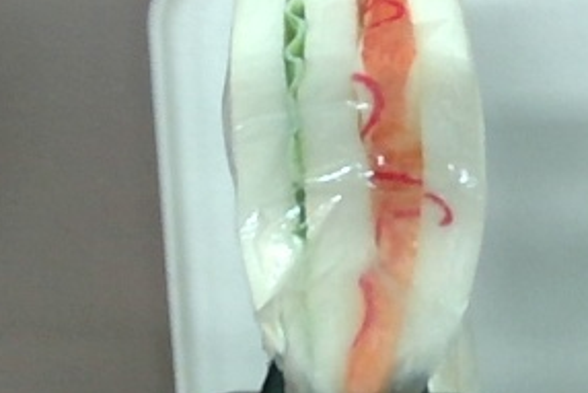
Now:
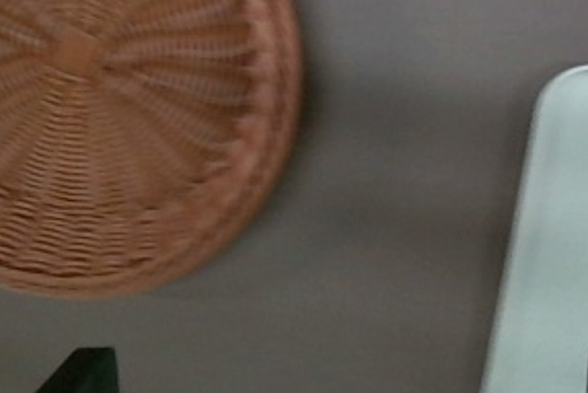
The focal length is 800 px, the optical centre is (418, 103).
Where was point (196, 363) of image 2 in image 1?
out of view
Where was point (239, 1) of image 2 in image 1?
out of view
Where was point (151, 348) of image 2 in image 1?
out of view
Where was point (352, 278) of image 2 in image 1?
out of view
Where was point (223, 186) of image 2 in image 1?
out of view
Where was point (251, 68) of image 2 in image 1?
out of view
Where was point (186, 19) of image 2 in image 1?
out of view
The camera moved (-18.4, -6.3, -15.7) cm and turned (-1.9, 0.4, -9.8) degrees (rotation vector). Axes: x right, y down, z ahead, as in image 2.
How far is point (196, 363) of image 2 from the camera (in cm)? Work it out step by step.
Match in image 1: out of view, so can't triangulate
Estimated depth: about 55.5 cm
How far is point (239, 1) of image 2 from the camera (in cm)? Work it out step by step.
Match in image 1: out of view, so can't triangulate
Estimated depth: about 48.7 cm
